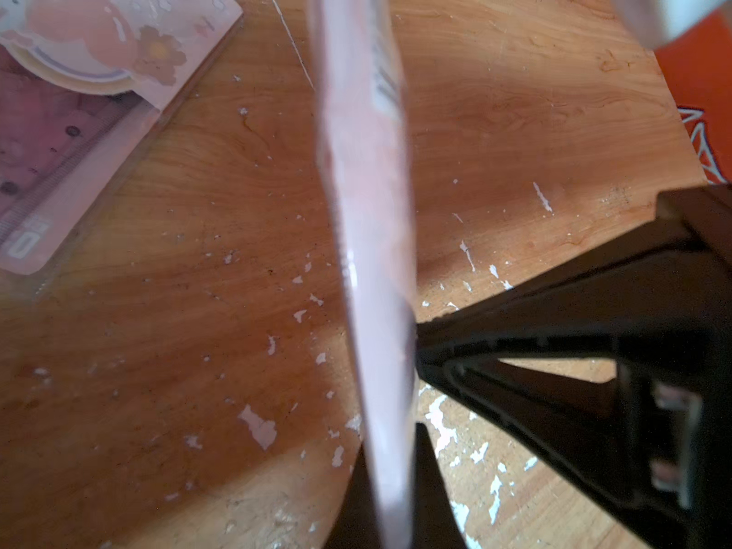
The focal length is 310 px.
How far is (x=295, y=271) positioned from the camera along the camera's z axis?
163 mm

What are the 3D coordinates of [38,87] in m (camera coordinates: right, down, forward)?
(-0.133, -0.072, 0.137)

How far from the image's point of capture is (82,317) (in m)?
0.13

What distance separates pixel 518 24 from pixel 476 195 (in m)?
0.21

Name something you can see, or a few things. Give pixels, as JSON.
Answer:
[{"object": "pink ruler", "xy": [22, 191]}]

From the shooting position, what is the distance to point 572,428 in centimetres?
8.8

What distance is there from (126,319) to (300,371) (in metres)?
0.07

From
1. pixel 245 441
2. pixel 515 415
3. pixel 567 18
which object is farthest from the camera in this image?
pixel 567 18

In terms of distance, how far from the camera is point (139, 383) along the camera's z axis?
0.13m

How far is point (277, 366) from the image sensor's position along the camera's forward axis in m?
0.15

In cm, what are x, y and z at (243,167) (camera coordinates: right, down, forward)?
(-6.2, -5.2, 16.4)

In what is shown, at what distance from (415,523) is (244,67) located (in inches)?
8.13

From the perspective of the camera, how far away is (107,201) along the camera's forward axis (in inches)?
5.50

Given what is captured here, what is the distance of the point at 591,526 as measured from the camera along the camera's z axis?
19.8 cm

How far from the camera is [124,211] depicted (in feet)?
0.47

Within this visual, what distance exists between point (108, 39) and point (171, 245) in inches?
3.35

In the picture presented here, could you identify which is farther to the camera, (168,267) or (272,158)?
(272,158)

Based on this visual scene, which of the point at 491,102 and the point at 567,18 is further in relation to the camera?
the point at 567,18
